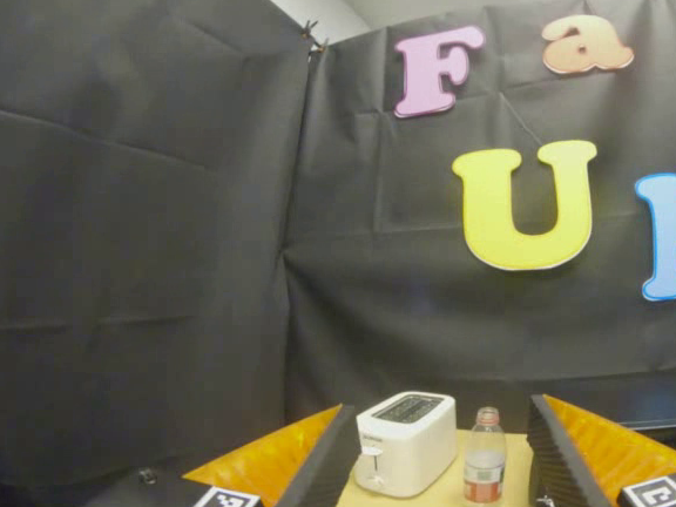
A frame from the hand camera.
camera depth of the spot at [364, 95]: 1.17 m.
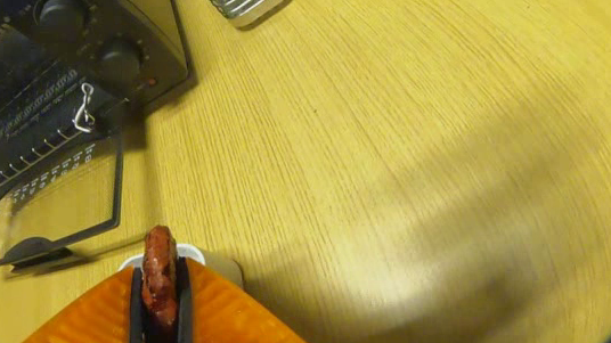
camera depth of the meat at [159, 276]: 0.11 m.
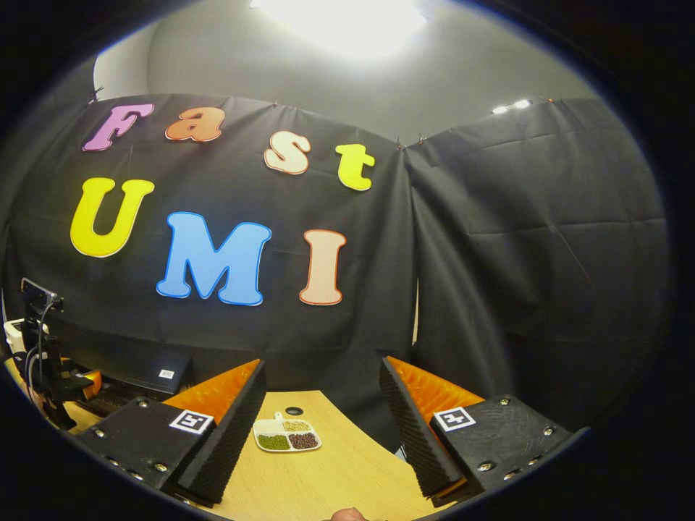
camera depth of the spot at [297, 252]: 0.76 m.
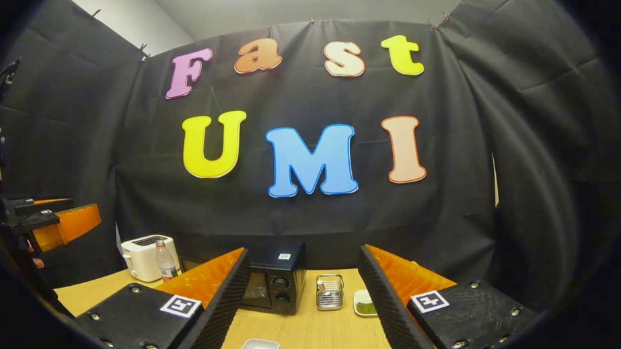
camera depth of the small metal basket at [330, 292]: 0.50 m.
